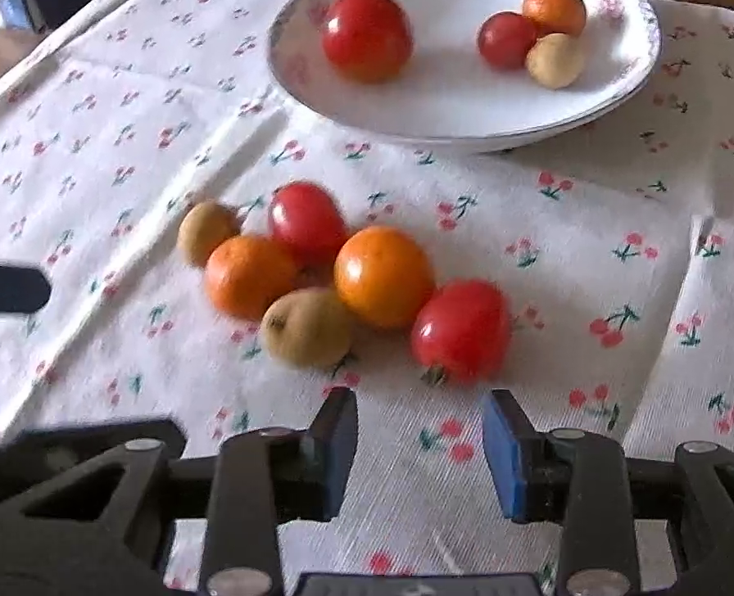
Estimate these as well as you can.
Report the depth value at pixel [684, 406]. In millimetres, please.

168mm

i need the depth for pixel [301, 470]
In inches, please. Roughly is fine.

4in

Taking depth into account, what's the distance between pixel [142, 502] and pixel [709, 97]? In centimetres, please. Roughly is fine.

28cm

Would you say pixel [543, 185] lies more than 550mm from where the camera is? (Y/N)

N

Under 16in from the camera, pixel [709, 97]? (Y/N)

Y

